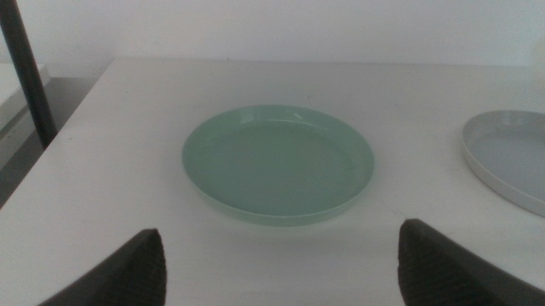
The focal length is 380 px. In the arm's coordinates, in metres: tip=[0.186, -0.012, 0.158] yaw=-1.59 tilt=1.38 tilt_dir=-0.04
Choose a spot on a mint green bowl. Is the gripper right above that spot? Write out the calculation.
Mint green bowl: at (278, 163)
Spot straight below the gripper: below the image
Error right in the image ≈ 0.012 m
Error up in the image ≈ 0.230 m
Image right, in the arm's axes = (cos(yaw), sin(yaw)) = (cos(-1.59), sin(-1.59)) = (-0.019, -1.000)
Image up, in the arm's axes = (-sin(yaw), cos(yaw)) = (1.000, -0.019)
Move = error right * image right + error up * image up = 0.012 * (-0.019, -1.000) + 0.230 * (1.000, -0.019) = (0.230, -0.016) m
New position = tip + move = (0.186, -0.012) + (0.230, -0.016) = (0.416, -0.028) m
Distance to move = sqrt(0.230^2 + (-0.016)^2) = 0.231 m
Lined up (within 0.02 m)? 0.231 >= 0.02, so no
